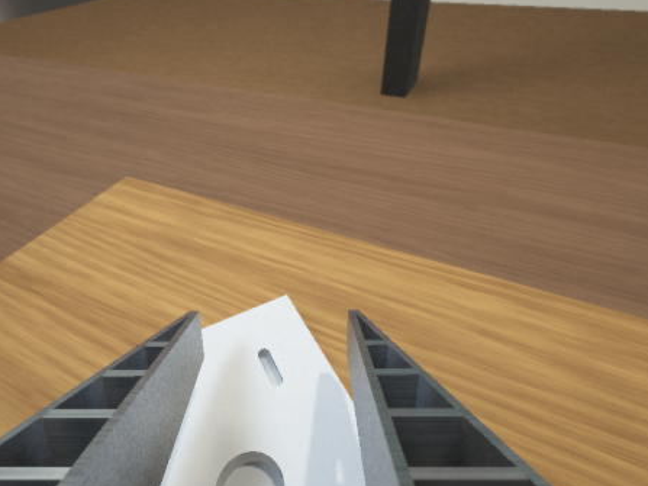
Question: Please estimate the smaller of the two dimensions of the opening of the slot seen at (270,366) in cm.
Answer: 0.4 centimeters

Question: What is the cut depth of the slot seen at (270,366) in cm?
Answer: 0.5 centimeters

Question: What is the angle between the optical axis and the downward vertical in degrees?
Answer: 48°

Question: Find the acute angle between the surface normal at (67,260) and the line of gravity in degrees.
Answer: 0°

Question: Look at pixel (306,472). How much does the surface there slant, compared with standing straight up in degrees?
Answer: 90°

